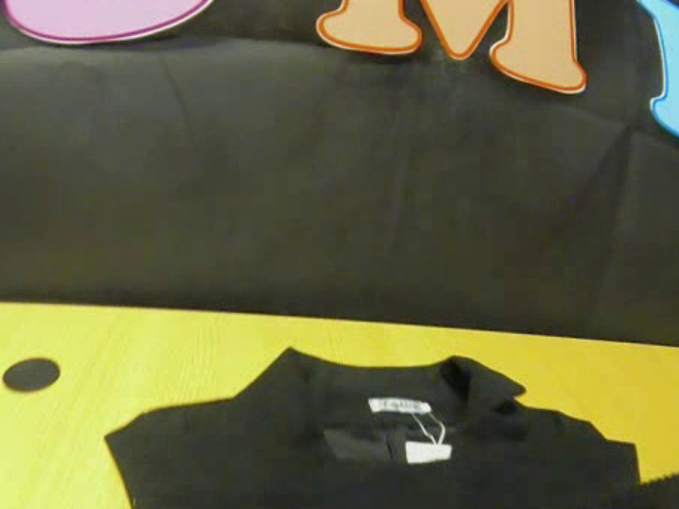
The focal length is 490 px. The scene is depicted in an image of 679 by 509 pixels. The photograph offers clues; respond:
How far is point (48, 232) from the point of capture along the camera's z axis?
44.8 cm

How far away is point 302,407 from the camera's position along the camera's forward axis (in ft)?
1.10

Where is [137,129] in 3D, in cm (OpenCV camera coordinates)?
(-19.1, -15.2, 43.4)

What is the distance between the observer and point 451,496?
27.4 centimetres

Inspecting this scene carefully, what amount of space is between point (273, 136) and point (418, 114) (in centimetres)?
15.5

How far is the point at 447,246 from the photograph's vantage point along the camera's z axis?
546 mm

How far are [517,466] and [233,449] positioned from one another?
0.714ft

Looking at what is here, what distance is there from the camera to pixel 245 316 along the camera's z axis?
48.5 centimetres

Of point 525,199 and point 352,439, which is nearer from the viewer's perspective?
point 352,439

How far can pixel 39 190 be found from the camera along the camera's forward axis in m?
0.43

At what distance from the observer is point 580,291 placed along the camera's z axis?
61.3 centimetres

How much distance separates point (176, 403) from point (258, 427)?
0.07 m

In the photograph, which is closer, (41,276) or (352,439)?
(352,439)

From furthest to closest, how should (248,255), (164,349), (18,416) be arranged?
(248,255)
(164,349)
(18,416)

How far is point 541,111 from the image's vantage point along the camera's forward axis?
510 mm

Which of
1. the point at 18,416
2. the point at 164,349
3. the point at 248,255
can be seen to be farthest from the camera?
the point at 248,255

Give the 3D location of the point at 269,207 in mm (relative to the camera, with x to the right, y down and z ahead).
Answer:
(-69, -55, 479)

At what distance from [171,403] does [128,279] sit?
21.5 cm

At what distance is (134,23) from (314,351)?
419mm

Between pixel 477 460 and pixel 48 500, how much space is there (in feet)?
0.98

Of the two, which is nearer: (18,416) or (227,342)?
(18,416)

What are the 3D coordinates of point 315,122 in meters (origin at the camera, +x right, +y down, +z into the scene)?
(-0.017, -0.151, 0.460)

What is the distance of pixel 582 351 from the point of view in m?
0.58
